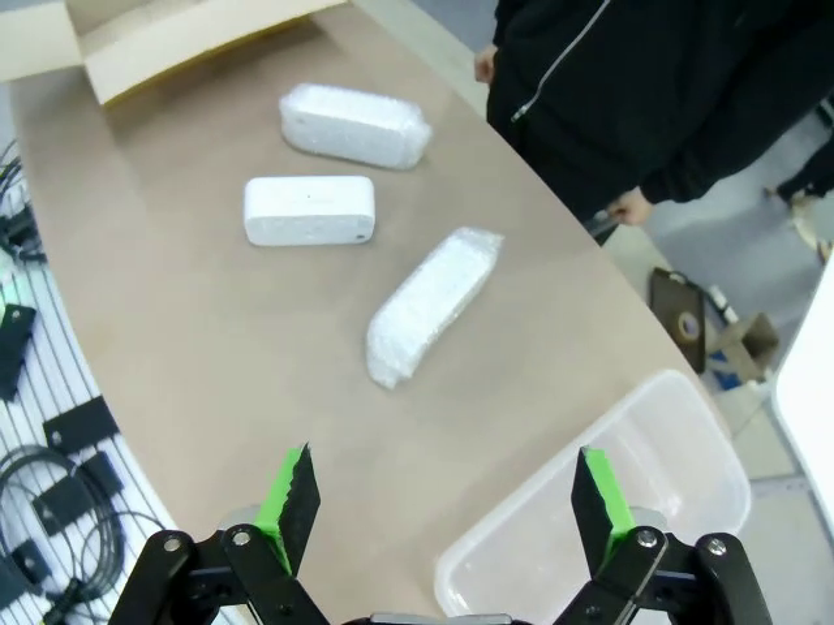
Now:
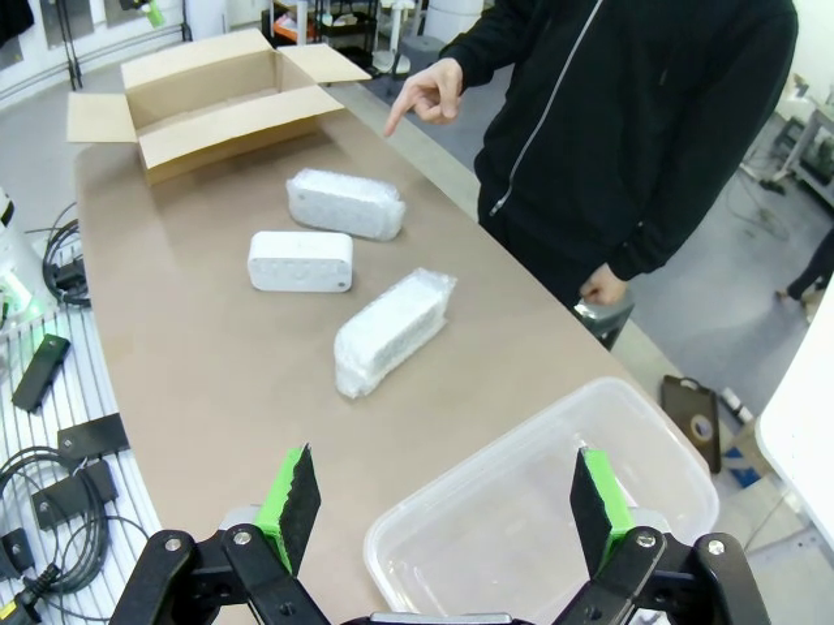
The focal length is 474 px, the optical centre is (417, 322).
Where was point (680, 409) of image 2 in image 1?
[668, 305]
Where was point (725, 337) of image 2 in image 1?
[713, 232]
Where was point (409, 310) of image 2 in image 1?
[455, 286]
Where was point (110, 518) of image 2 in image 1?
[120, 514]
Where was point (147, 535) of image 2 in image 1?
[165, 527]
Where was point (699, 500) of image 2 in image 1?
[733, 490]
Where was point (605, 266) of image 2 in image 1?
[636, 189]
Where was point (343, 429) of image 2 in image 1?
[379, 420]
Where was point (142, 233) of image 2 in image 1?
[102, 176]
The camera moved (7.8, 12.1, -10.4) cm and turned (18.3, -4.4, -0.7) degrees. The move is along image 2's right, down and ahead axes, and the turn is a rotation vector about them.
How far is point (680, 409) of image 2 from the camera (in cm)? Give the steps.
Match in image 1: (668, 305)
Lens distortion: too large to triangulate
Depth by eye ≈ 164.3 cm
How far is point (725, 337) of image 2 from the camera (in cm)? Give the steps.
Match in image 1: (713, 232)
Lens distortion: too large to triangulate
Depth by eye ≈ 196.9 cm
